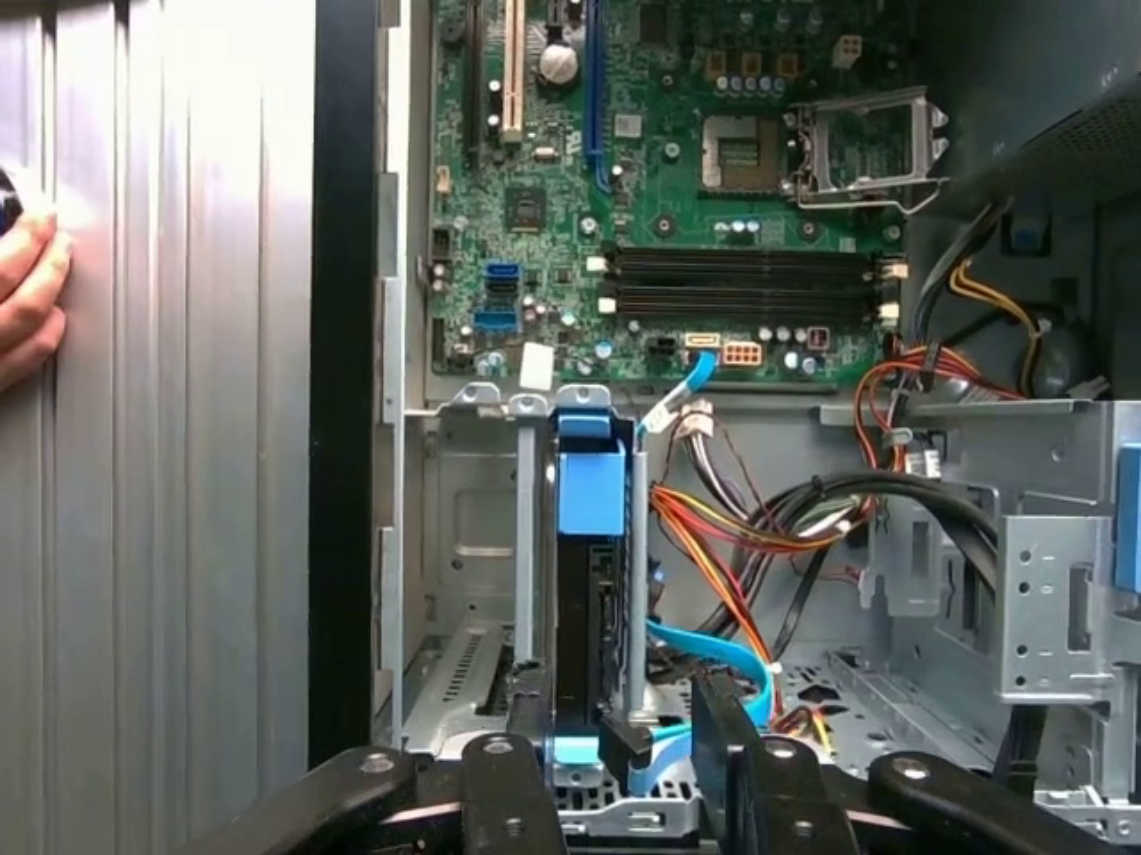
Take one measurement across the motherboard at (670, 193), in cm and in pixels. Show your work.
Actual size ≈ 23.6 cm
Edge pixels: (434, 193), (904, 193)
Apparent size = 904 − 434 = 470 px
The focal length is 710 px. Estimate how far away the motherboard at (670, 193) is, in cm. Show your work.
Depth = focal length × actual size / apparent size = 710 × 23.6 / 470 = 35.7 cm
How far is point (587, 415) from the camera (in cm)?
22.1
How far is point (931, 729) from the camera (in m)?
0.284
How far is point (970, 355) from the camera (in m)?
0.374
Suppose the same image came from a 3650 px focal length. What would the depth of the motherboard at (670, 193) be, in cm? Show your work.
Depth = focal length × actual size / apparent size = 3650 × 23.6 / 470 = 183.3 cm
